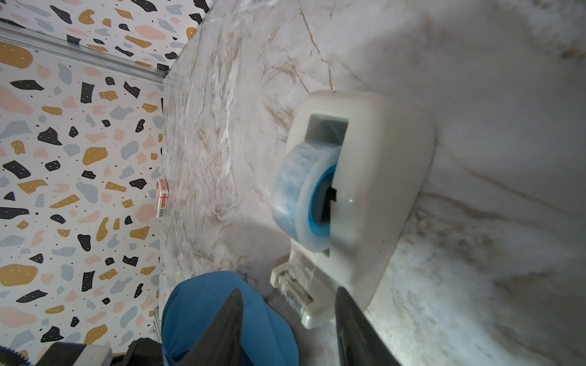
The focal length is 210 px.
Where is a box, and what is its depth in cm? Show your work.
Pixel: (161, 184)
Opposite edges: (161, 217), (162, 179)
Span in pixels = sqrt((162 - 161)**2 + (217 - 179)**2) = 38 px
Physical span ~ 10.2 cm
Distance from the camera = focal length * physical span / span in pixels = 210 * 10.2 / 38 = 56.4 cm
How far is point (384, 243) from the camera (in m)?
0.104
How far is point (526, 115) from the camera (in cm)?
7.9
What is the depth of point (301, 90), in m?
0.175
